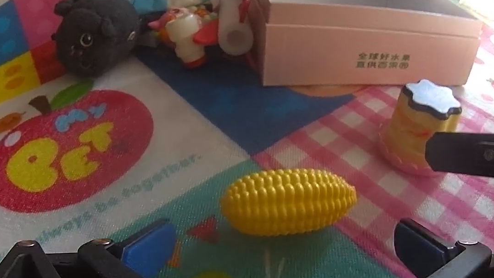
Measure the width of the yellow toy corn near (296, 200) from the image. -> 2.9 centimetres
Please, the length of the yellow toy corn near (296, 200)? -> 6.4 centimetres
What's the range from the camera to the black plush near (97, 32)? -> 23.3 centimetres
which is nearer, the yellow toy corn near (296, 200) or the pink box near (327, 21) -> the yellow toy corn
